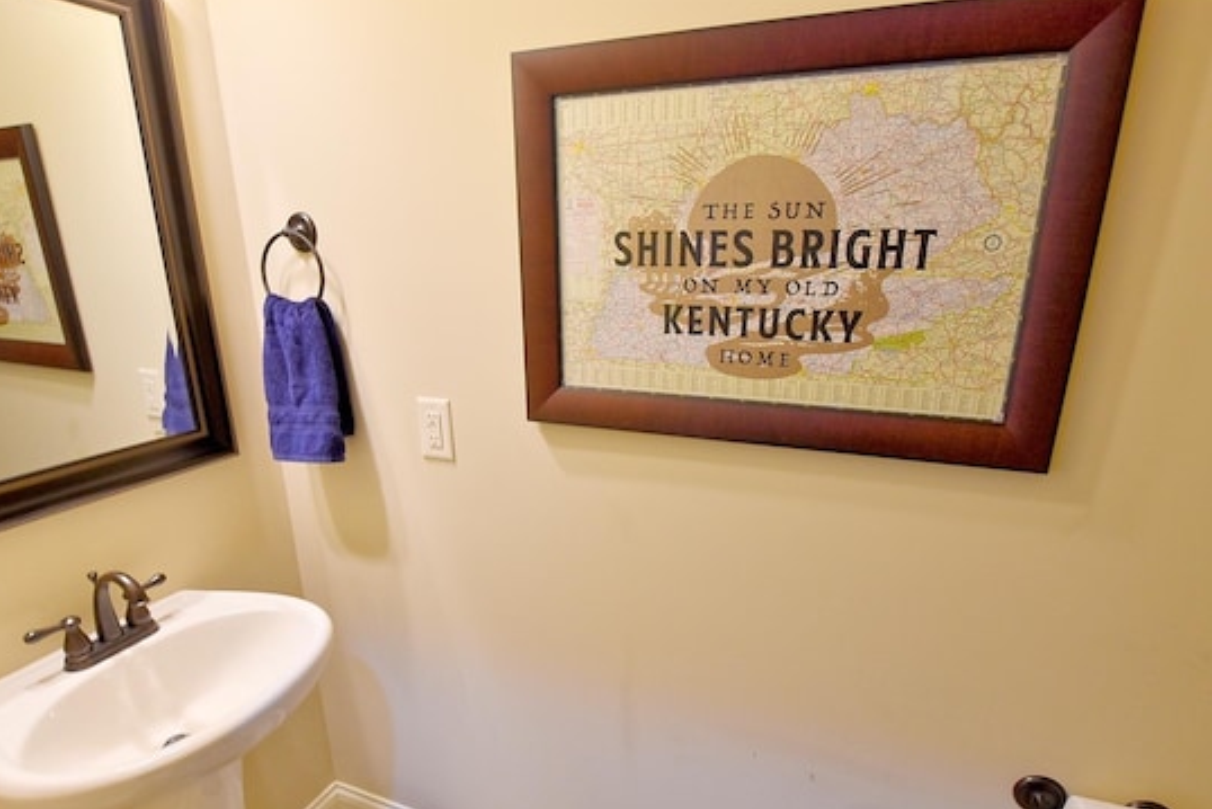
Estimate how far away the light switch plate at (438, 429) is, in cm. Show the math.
Edges: (432, 397), (438, 461)
True size ≈ 12.8 cm
Size in the image = √((438 − 432)² + (461 − 397)²) = 64 px
Focal length ≈ 640 px
Depth = focal length × true size ÷ size in the image = 640 × 12.8 ÷ 64 = 128.0 cm
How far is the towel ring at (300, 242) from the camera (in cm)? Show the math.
Edges: (295, 212), (322, 299)
True size ≈ 18.0 cm
Size in the image = √((322 − 295)² + (299 − 212)²) = 91 px
Depth = focal length × true size ÷ size in the image = 640 × 18.0 ÷ 91 = 126.6 cm
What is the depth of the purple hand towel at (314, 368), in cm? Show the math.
Edges: (298, 300), (316, 463)
True size ≈ 33.2 cm
Size in the image = √((316 − 298)² + (463 − 300)²) = 164 px
Depth = focal length × true size ÷ size in the image = 640 × 33.2 ÷ 164 = 129.6 cm
